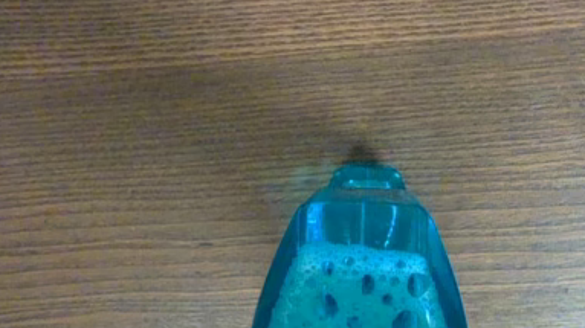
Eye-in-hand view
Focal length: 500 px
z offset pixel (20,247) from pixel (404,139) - 35 mm.
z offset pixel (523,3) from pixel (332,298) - 113 mm.
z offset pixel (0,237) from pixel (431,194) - 38 mm.
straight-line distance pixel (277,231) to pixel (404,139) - 66 mm.
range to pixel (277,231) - 212 mm.
